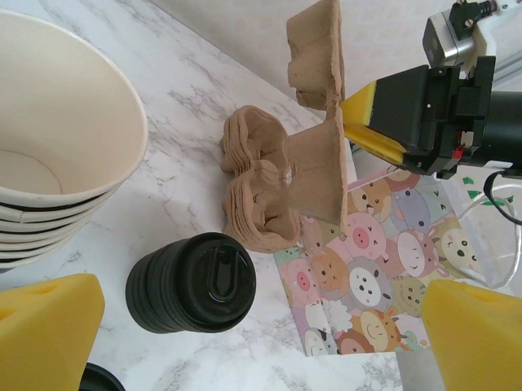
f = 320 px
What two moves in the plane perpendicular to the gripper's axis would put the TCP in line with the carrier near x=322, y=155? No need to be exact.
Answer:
44 mm right, 22 mm down
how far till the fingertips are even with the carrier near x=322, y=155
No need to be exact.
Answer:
Approximately 159 mm
